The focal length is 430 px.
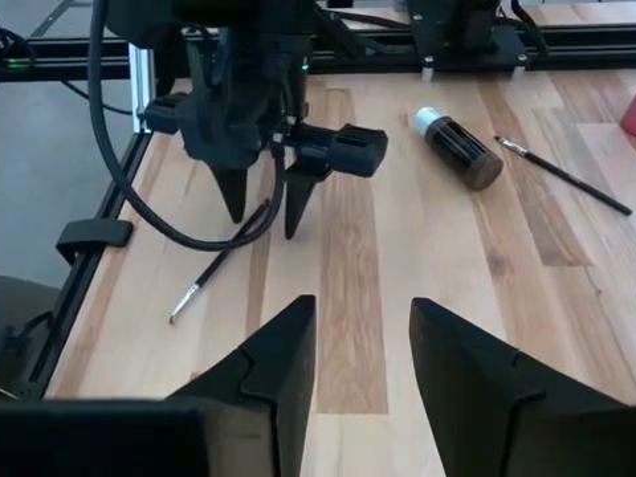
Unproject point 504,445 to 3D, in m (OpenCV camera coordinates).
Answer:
(0.027, 0.030, 0.062)

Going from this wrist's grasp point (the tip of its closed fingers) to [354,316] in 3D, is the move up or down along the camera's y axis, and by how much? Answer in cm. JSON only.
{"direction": "down", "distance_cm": 3.9}

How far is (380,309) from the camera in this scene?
0.32 meters

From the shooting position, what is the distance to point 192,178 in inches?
16.56

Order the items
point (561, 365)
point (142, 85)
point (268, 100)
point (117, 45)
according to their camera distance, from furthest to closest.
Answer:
point (117, 45) > point (142, 85) > point (561, 365) > point (268, 100)

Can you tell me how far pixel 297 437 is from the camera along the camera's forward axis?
0.08 meters

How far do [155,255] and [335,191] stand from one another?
168 millimetres

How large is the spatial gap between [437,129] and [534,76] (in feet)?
0.65

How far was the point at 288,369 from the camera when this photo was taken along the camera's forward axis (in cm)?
6.8

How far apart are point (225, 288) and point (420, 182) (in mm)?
203

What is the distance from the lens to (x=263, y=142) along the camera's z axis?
0.878 feet

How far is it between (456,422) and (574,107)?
49.9 centimetres

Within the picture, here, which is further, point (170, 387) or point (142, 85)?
point (142, 85)

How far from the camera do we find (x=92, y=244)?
36.7cm

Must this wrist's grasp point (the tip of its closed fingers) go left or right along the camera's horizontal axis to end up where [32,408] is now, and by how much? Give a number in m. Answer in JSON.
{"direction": "left", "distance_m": 0.035}

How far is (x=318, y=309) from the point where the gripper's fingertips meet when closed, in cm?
21.9

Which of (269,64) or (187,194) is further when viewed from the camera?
(187,194)

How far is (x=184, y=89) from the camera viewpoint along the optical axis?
52.0 cm

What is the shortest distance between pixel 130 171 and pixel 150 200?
0.05 metres

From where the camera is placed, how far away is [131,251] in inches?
14.42

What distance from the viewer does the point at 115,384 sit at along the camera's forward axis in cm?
29.4

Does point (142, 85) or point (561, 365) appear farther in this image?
point (142, 85)

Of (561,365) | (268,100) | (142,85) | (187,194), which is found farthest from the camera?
(142,85)

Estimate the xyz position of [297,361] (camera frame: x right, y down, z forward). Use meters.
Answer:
(-0.004, 0.021, 0.075)

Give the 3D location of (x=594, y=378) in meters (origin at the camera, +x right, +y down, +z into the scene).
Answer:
(0.185, 0.093, 0.283)

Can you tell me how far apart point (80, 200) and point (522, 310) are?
5.404 ft

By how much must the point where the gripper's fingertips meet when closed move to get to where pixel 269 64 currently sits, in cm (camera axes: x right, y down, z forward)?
(-4.3, -13.0, 16.7)
